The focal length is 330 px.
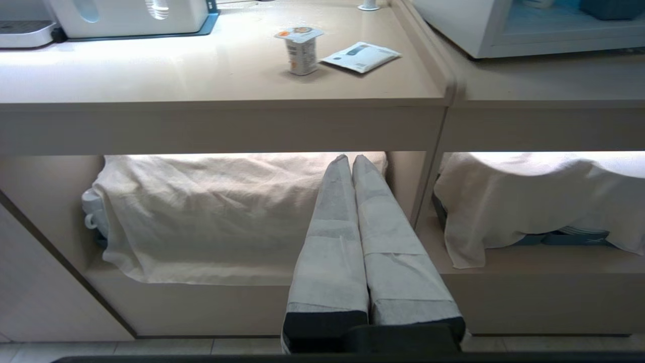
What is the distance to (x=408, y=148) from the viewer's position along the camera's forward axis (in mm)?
565

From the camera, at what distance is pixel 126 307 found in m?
0.939

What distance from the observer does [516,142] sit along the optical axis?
0.550 m

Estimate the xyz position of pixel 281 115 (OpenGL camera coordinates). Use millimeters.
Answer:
(-63, 102, -508)

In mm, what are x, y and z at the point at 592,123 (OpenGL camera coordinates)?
(429, 92, -519)

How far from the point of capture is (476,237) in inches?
32.73

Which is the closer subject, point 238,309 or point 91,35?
point 91,35

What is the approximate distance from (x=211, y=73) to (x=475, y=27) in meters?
0.456

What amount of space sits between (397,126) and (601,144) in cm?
35.2

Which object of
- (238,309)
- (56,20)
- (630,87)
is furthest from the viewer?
(238,309)

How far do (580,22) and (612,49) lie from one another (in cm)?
10.6

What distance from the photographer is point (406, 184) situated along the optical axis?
0.705m

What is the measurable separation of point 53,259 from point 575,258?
4.274 ft

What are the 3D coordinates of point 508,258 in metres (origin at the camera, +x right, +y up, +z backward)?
(0.493, -0.203, -0.863)

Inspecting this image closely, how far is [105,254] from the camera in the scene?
2.772 ft

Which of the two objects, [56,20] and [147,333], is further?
[147,333]

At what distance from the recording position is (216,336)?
1.085m

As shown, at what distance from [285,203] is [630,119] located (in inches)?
25.87

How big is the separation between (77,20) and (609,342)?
174.2 centimetres

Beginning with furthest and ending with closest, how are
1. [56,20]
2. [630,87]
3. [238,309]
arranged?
[238,309] > [56,20] > [630,87]

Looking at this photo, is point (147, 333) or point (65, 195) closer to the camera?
point (65, 195)

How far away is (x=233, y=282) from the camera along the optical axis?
83.4cm

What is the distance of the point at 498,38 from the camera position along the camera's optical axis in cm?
54.6
